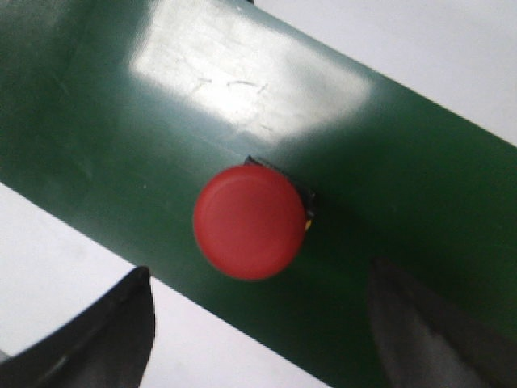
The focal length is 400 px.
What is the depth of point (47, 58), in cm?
22.1
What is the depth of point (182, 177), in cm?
21.4
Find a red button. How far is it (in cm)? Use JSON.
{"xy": [248, 212], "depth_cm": 13.0}
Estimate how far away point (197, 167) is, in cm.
21.2
